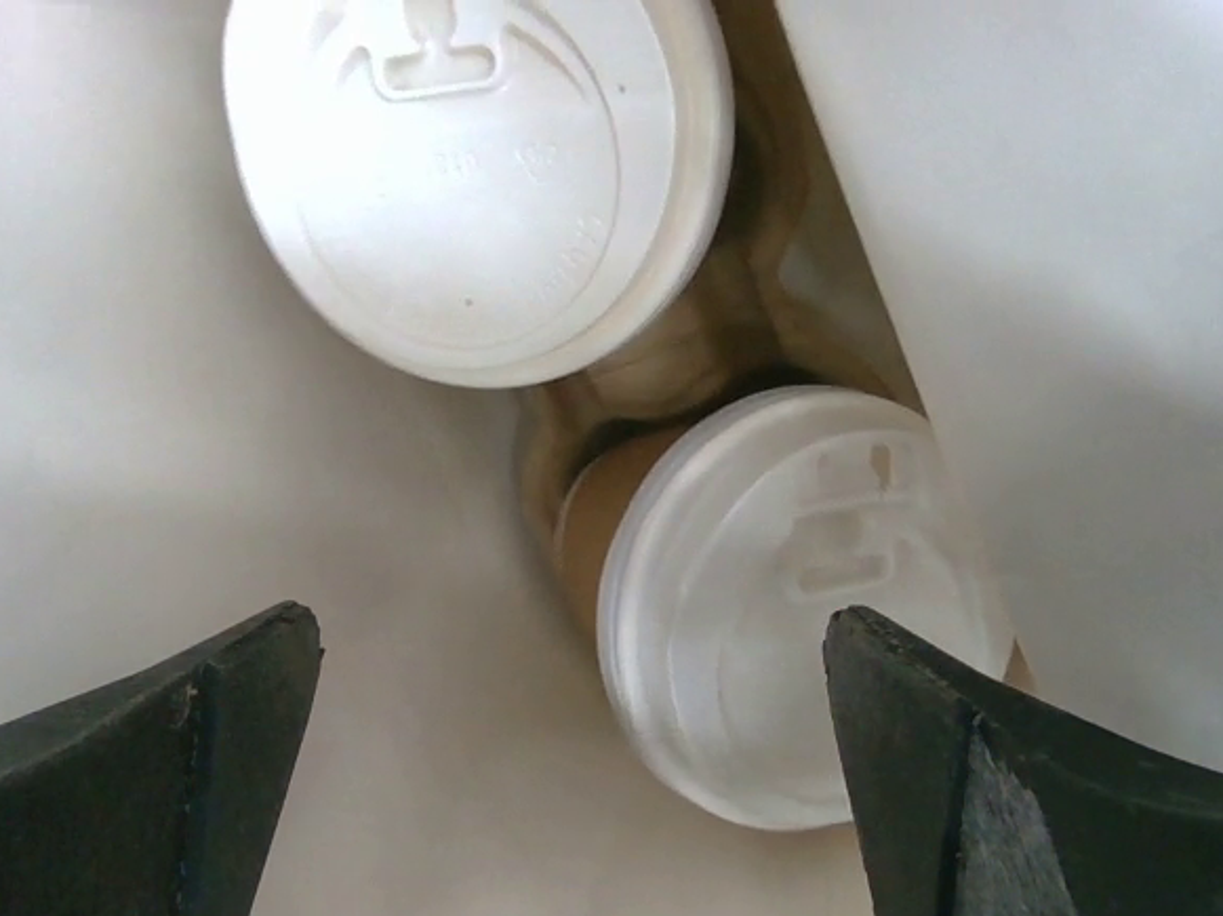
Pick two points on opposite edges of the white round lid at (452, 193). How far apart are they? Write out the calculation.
Physical span: about 8.2 cm
Edge pixels: (247, 193), (723, 193)
Span in the image = 723 - 247 = 476 px
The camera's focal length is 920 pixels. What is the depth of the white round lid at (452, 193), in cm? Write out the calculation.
Distance from the camera = focal length * physical span / span in the image = 920 * 8.2 / 476 = 15.8 cm
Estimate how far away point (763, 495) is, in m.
0.16
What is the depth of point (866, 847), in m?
0.13
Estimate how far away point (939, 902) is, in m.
0.10
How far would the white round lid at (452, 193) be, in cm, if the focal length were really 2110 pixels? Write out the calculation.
Distance from the camera = focal length * physical span / span in the image = 2110 * 8.2 / 476 = 36.3 cm
